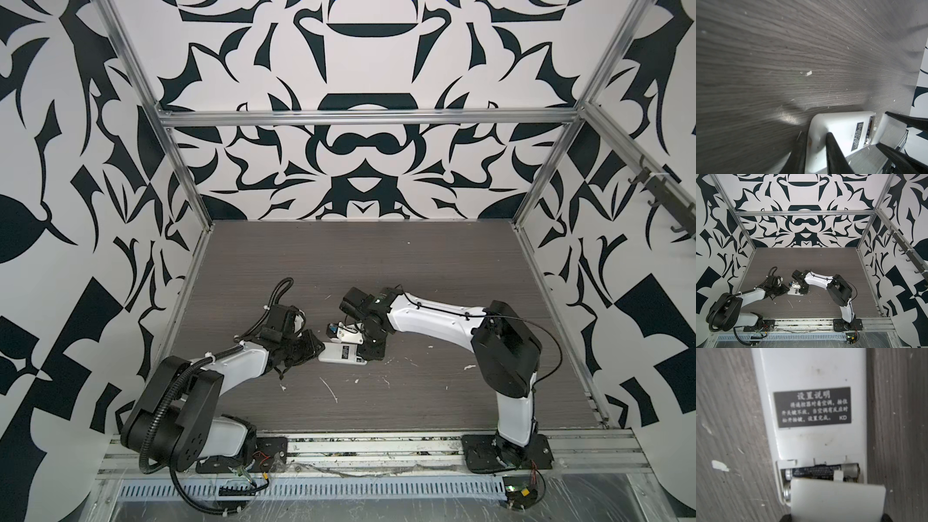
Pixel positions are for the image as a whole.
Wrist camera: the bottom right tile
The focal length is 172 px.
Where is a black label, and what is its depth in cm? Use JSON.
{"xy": [812, 407], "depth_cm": 8.4}
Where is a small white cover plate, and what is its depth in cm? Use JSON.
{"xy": [837, 509], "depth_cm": 8.6}
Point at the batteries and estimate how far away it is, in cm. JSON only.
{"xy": [821, 473], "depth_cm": 9.5}
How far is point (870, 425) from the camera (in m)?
0.108
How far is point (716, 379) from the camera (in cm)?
9.6
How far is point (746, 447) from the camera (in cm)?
10.9
